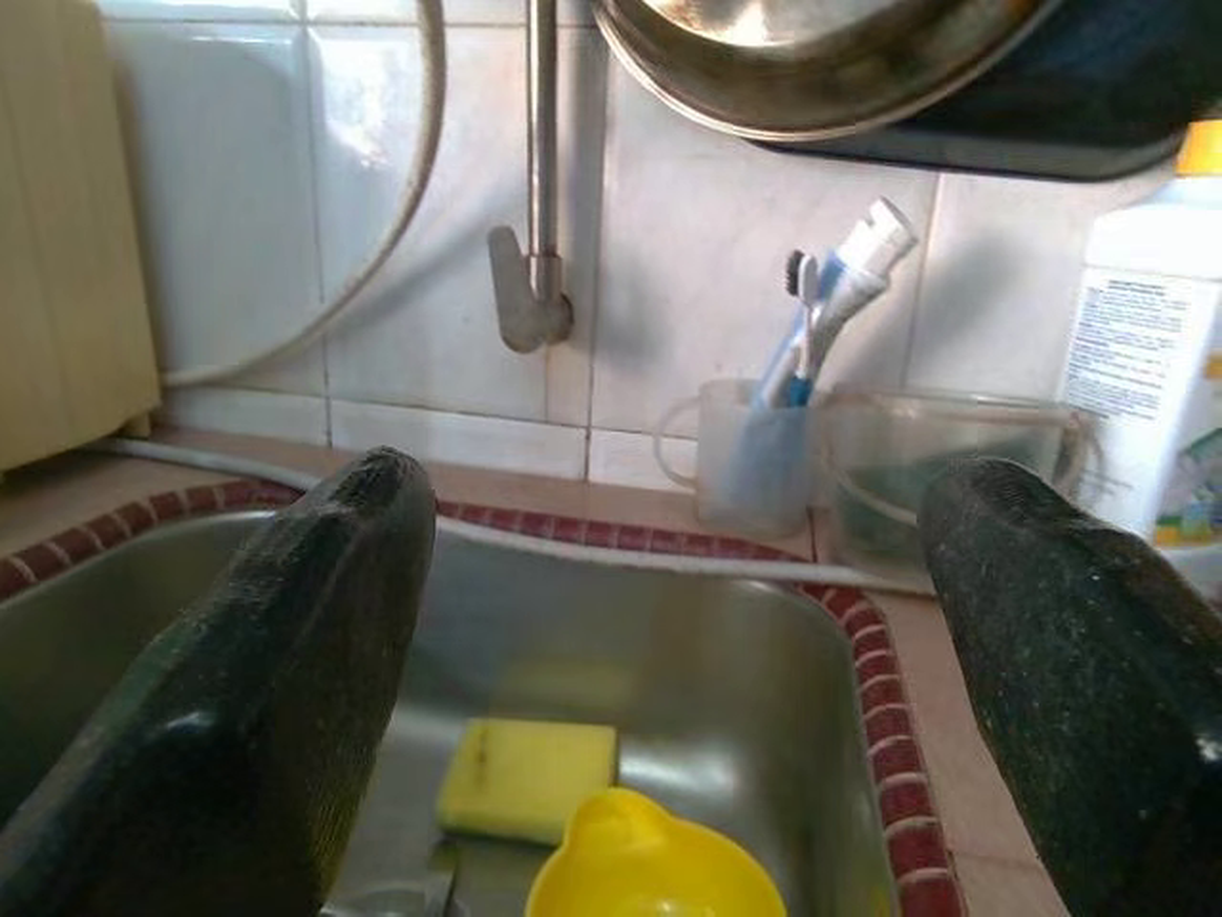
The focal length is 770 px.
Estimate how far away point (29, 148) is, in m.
0.41
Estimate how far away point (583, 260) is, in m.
0.47
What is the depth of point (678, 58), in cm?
38.5
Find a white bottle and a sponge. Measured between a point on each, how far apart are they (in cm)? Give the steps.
White bottle: pixel (1142, 367), depth ≈ 34.3 cm
Sponge: pixel (520, 774), depth ≈ 42.2 cm
Gap in the image plane ≈ 35.9 cm
Depth gap = 42.2 - 34.3 = 7.9 cm
Total distance = sqrt(gap in the image plane^2 + depth gap^2) = sqrt(35.9^2 + 7.9^2) = 36.8 cm
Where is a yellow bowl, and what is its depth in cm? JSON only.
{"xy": [631, 858], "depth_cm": 34.3}
